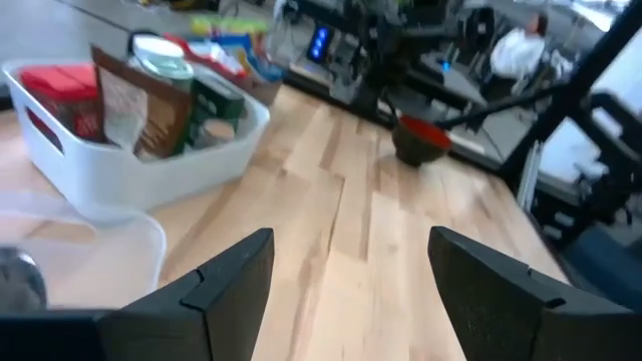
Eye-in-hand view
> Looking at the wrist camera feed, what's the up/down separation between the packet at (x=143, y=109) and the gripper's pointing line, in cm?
2.3 cm up.
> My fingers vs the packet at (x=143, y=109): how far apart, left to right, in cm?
15.6 cm left.
